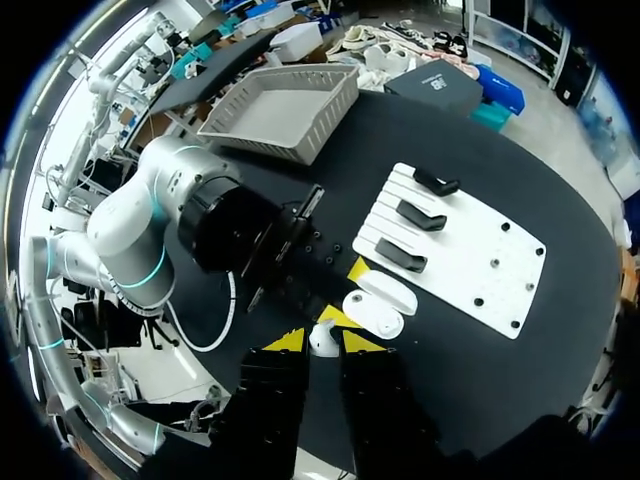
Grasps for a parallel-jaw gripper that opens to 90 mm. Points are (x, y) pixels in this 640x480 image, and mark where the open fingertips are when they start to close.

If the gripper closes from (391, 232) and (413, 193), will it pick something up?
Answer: Yes

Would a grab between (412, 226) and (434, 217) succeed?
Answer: No

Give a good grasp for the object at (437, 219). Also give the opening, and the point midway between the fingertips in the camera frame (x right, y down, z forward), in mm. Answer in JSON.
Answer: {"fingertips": [[412, 233], [424, 207]], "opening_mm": 42, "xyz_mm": [130, -43, 268]}

